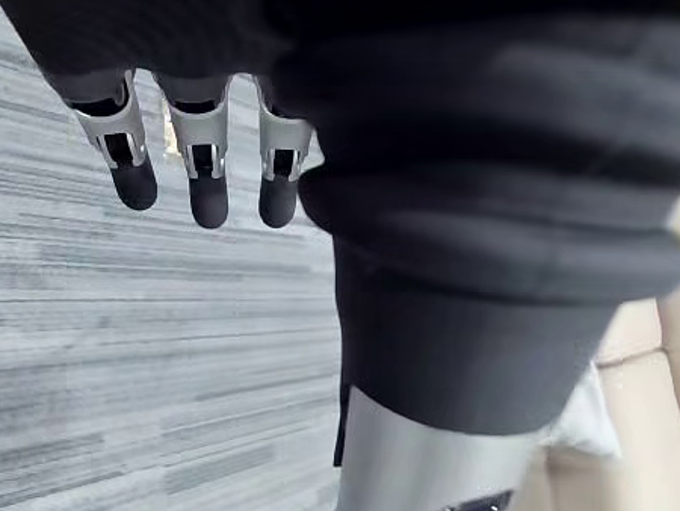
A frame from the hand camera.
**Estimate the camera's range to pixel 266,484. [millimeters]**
Estimated at 644 millimeters.

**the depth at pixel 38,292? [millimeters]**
It's roughly 464 millimeters from the lens.

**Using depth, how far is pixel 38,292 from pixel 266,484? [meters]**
I get 0.410 meters.

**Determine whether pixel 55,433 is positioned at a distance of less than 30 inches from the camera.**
yes

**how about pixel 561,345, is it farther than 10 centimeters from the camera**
no

